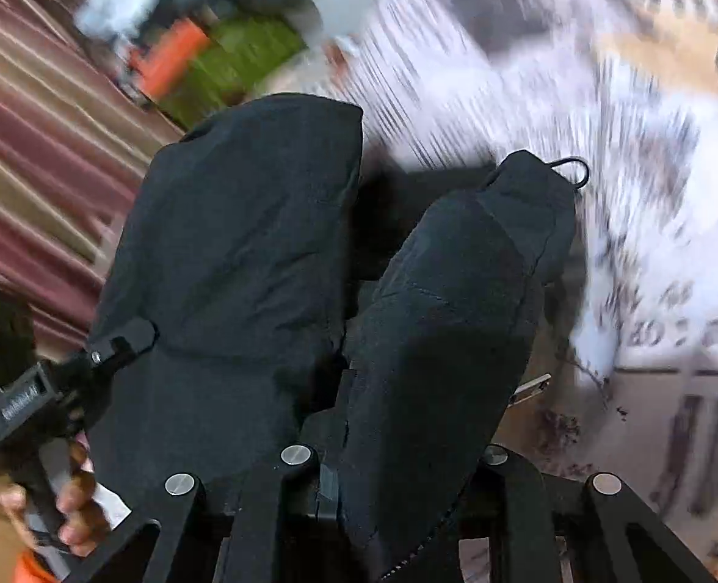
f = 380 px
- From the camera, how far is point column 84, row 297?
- 119.8 centimeters
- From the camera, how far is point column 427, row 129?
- 22.3 centimeters
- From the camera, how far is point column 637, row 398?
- 10.1 centimeters
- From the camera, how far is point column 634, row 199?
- 11.3 centimeters
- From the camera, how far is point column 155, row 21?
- 87.7 centimeters
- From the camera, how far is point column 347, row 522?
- 6.5 centimeters
